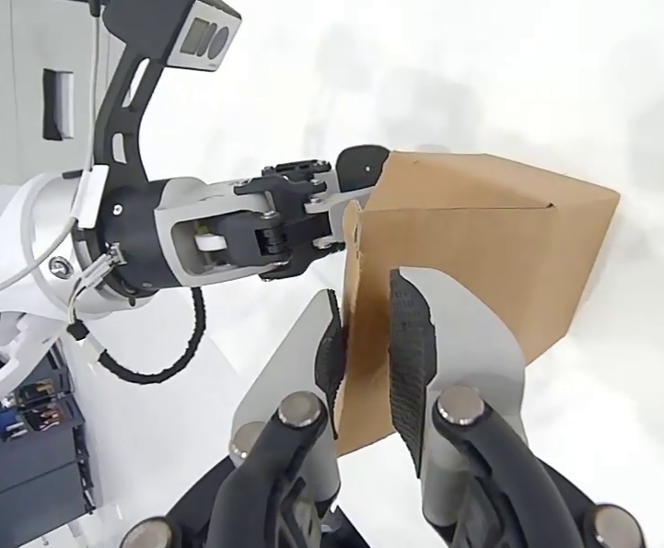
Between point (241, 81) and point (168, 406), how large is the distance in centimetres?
279.1

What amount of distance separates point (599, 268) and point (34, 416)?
5552 millimetres

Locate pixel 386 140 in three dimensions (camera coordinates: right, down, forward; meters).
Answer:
(0.033, -0.089, 0.299)

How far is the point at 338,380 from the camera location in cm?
11.3

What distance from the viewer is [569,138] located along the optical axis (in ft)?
0.678

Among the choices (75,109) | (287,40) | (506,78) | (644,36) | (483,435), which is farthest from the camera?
(75,109)

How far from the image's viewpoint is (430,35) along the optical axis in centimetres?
25.7

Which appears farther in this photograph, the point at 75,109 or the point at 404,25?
the point at 75,109

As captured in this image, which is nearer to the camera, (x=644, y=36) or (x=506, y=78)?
(x=644, y=36)

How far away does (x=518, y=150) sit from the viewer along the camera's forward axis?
0.229 m

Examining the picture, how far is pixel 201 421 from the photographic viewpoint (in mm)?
2516

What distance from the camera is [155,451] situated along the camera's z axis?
318.2 centimetres

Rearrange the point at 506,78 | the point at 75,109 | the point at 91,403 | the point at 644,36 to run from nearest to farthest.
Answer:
the point at 644,36
the point at 506,78
the point at 75,109
the point at 91,403

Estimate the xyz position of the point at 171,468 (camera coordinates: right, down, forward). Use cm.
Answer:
(-106.4, 126.8, 299.2)

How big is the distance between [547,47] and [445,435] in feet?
0.696

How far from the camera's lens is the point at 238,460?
0.083m

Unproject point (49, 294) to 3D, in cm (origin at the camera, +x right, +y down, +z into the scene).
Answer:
(-13.5, 1.0, 23.1)

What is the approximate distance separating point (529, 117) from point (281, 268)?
0.492 ft

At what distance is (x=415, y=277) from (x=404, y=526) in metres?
0.343

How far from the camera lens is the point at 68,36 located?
0.727 meters

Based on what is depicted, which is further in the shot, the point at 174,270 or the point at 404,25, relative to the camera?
the point at 404,25

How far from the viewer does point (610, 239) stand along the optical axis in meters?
0.200

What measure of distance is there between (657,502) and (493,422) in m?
0.215
